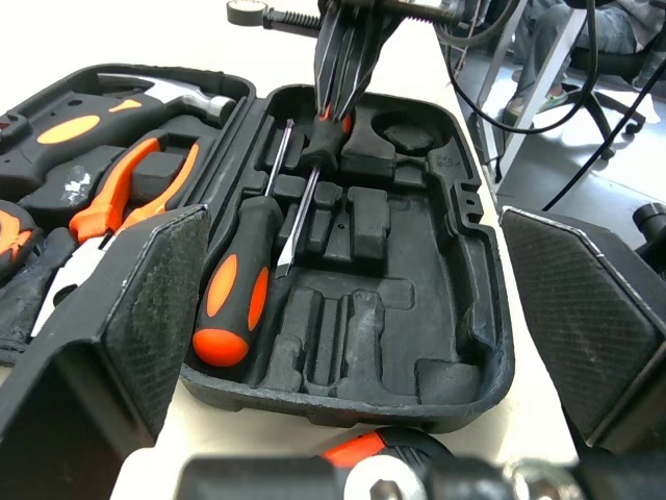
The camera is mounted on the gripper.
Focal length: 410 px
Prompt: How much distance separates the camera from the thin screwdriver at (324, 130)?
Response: Roughly 25.7 centimetres

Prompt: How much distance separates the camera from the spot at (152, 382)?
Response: Roughly 6.7 centimetres

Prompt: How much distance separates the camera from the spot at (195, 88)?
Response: Roughly 28.9 centimetres

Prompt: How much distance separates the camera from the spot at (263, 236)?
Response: Roughly 19.9 centimetres

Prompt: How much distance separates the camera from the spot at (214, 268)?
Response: Roughly 18.7 centimetres

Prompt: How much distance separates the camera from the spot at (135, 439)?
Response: Roughly 6.6 centimetres

